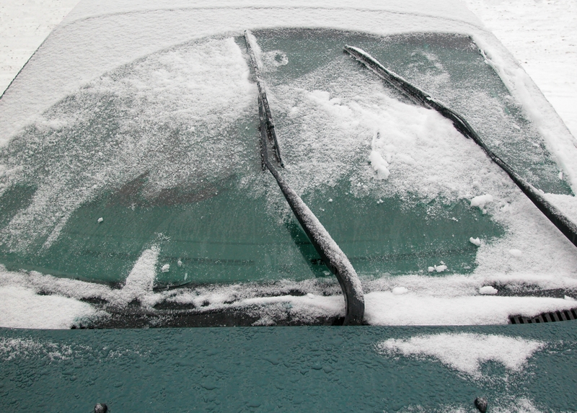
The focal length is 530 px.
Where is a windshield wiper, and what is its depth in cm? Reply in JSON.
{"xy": [303, 210], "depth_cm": 132.7}
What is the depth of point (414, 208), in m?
1.386
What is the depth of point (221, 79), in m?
1.797
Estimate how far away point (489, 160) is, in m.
1.518
